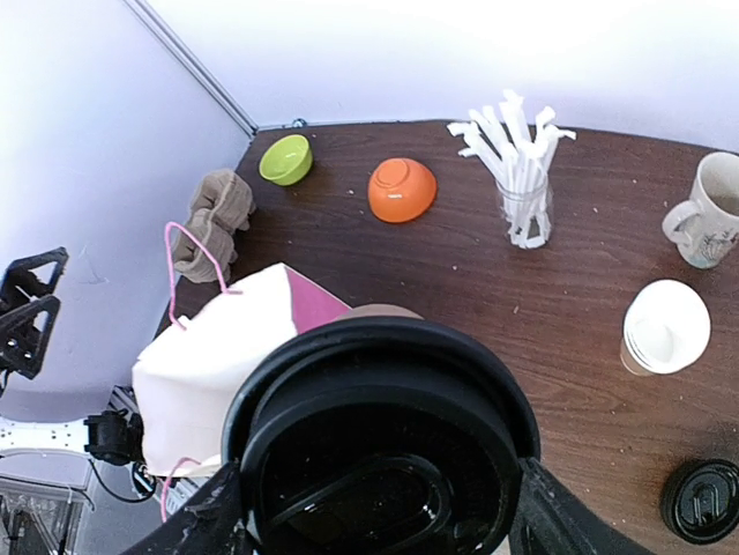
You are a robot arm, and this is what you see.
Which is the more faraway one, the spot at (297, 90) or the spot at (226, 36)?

The spot at (297, 90).

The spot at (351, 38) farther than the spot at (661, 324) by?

Approximately 11.2 inches.

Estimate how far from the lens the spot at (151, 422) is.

Approximately 12.0 inches.

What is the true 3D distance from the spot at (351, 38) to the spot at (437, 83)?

Approximately 6.7 inches.

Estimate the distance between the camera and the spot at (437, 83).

Approximately 24.7 inches.

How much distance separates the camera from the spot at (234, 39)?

Approximately 26.2 inches.

